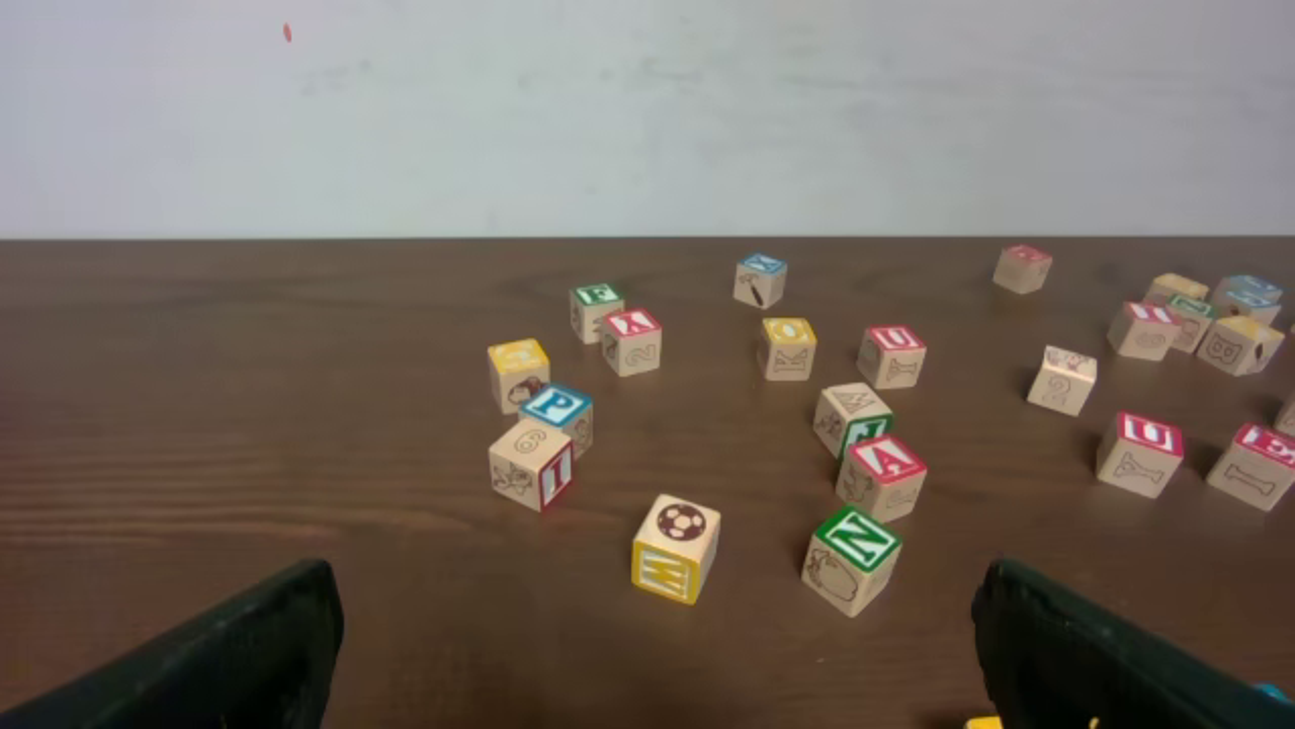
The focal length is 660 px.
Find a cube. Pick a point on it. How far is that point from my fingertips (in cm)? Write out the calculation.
Where the fingertips would meet: pixel (645, 598), depth: about 9.5 cm
Cube: pixel (676, 539), depth: about 27.6 cm
Forward = object depth - fingertip depth = 27.6 - 9.5 = 18.1 cm
Right of the fingertips: about 1.1 cm
Down from the fingertips: about 3.9 cm
Total distance = sqrt(forward^2 + right^2 + down^2) = sqrt(18.1^2 + 1.1^2 + 3.9^2) = 18.5 cm
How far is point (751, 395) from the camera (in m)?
0.417
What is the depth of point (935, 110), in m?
0.589
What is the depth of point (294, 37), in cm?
49.5
